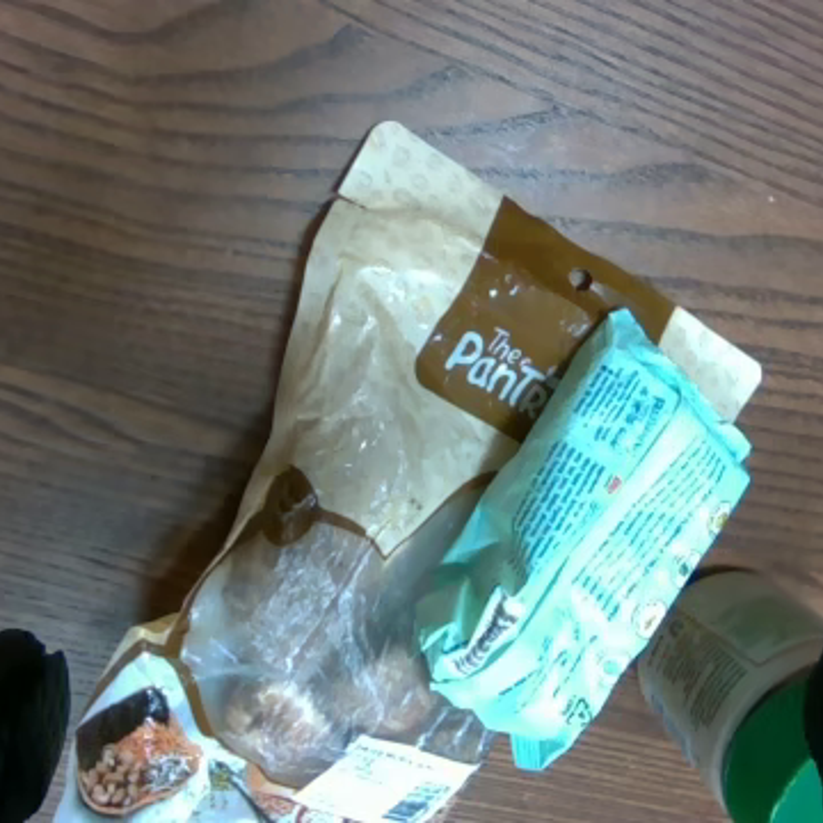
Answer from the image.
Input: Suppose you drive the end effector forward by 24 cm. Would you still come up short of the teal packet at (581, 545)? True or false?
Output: false
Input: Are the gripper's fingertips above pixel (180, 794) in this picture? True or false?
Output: True.
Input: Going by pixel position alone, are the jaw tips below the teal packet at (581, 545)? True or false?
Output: True.
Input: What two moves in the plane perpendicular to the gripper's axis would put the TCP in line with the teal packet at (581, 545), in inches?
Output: You'd move 2.0 in right and 2.2 in down.
